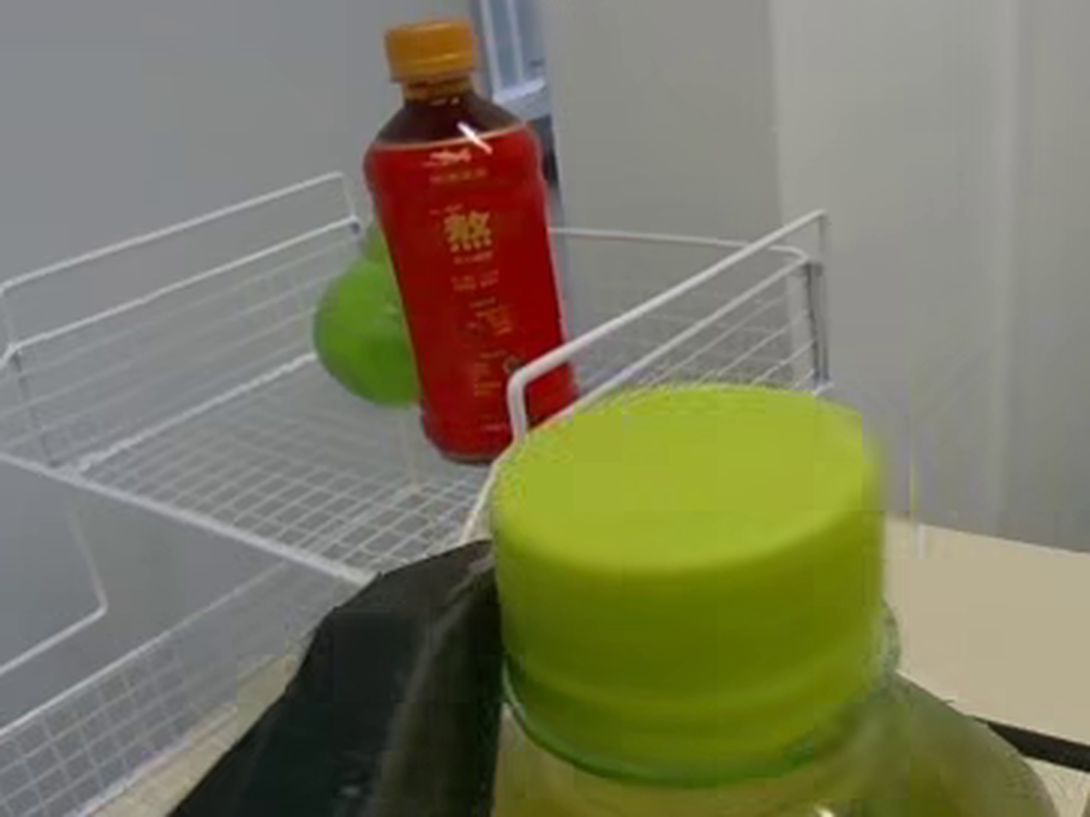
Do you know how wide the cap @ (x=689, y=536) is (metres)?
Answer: Roughly 0.03 metres.
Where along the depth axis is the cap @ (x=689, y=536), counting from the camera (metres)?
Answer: Roughly 0.08 metres.
